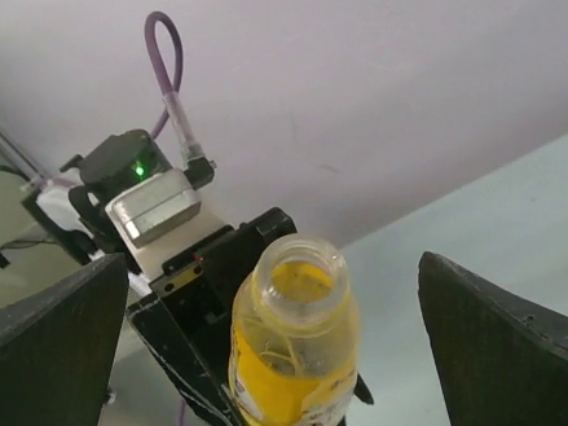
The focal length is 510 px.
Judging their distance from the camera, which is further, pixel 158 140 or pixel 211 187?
pixel 211 187

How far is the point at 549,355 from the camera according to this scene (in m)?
0.078

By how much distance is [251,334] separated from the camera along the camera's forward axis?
0.188 metres

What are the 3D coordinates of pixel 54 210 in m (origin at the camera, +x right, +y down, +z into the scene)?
(-0.271, -0.003, 0.591)

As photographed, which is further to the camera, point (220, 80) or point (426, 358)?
point (220, 80)

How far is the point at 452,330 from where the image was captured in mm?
119

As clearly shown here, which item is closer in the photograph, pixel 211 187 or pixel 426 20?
pixel 426 20

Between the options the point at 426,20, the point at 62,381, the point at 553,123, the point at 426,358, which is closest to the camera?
the point at 62,381

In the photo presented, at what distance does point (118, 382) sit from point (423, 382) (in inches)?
23.88

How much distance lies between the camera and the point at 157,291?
302 millimetres

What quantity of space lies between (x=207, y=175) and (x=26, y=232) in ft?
2.369

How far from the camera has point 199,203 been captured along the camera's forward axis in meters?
0.283

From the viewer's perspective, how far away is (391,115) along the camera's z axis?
2.633ft

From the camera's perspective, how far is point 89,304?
116 millimetres

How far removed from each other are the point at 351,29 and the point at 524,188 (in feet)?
1.112

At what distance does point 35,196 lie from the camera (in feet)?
1.982

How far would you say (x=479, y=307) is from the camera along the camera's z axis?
0.339 ft

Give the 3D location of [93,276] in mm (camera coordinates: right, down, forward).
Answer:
(-45, 15, 120)

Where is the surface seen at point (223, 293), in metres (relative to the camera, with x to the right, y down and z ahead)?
(-0.039, 0.050, 0.320)

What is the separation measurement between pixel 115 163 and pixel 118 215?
0.081 metres

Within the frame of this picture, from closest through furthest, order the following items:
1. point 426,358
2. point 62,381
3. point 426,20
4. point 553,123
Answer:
point 62,381 → point 426,358 → point 426,20 → point 553,123

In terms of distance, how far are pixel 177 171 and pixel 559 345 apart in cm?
22.5

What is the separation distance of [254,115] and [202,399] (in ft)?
1.862
